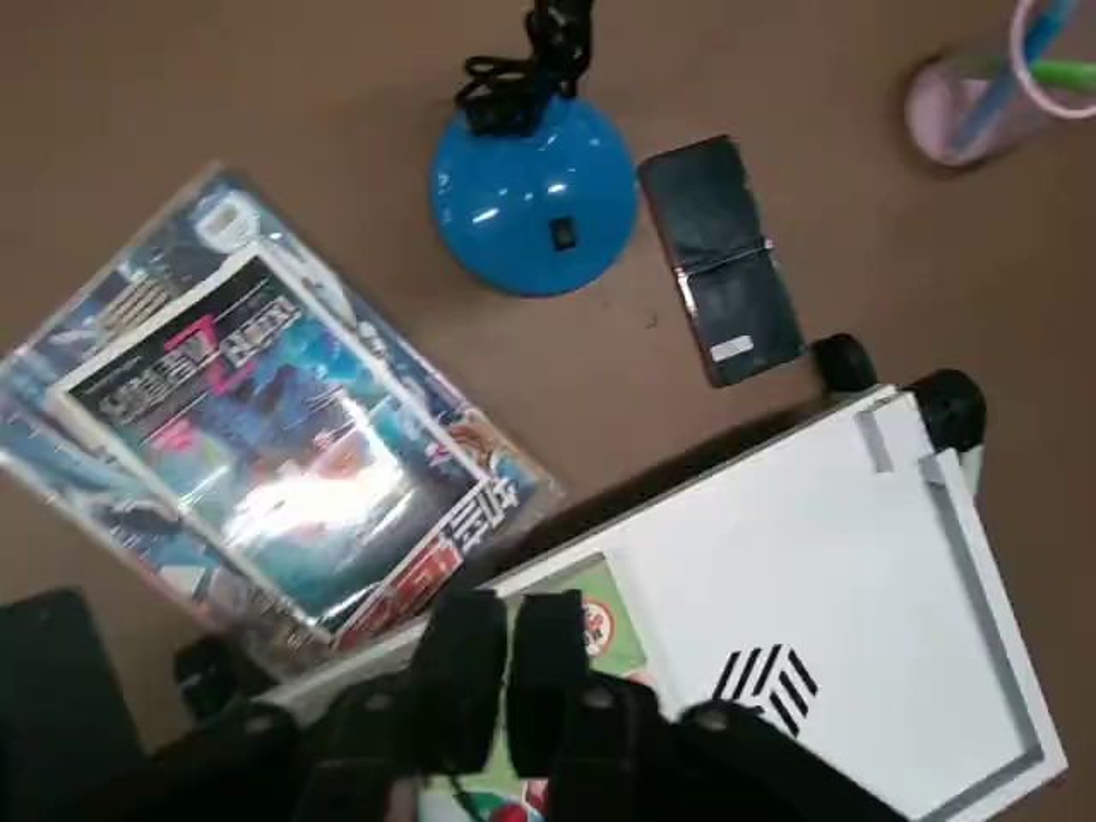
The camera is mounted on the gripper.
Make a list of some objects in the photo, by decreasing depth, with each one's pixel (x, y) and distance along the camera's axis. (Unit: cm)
1. black wallet: [744, 322]; 47.4 cm
2. blue lamp base: [547, 211]; 44.6 cm
3. blue pen: [1047, 26]; 42.3 cm
4. comic book in plastic: [213, 220]; 40.1 cm
5. black wallet: [67, 728]; 40.1 cm
6. comic book in plastic: [268, 425]; 39.5 cm
7. white box: [848, 567]; 37.6 cm
8. green card: [613, 646]; 33.2 cm

